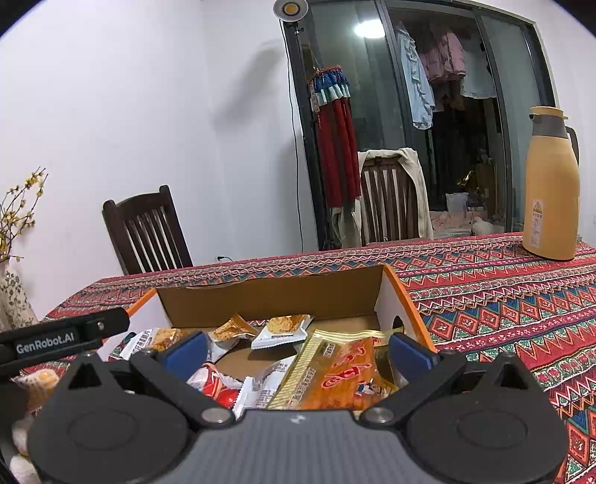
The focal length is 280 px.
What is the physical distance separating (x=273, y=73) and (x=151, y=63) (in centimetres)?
88.8

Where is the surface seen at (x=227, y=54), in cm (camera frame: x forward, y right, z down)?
(146.3, -50.5, -150.0)

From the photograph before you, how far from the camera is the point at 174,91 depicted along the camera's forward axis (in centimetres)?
115.1

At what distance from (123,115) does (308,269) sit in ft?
3.157

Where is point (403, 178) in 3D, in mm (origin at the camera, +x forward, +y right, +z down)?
(1431, 590, -511)

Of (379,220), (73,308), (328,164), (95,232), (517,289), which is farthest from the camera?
(379,220)

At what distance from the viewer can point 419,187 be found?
1410 millimetres

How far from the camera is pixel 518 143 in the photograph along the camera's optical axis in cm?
154.1

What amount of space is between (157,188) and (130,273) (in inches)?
17.06

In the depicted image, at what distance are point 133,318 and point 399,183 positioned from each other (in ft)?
4.859

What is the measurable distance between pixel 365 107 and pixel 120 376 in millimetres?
2079

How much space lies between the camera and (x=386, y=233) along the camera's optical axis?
1.550 metres

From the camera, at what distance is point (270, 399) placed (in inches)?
6.59

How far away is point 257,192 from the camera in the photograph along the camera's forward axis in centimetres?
182.3

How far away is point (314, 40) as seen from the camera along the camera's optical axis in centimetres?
149.6

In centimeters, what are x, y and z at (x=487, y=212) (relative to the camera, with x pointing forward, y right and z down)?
(303.8, 252.3, -75.3)

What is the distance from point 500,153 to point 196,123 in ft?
11.356

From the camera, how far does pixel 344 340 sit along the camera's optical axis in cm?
26.0

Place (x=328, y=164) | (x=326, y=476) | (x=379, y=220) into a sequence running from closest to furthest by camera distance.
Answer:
(x=326, y=476)
(x=328, y=164)
(x=379, y=220)

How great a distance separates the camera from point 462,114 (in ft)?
8.995

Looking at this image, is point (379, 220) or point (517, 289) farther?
point (379, 220)

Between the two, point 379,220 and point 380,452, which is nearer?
point 380,452
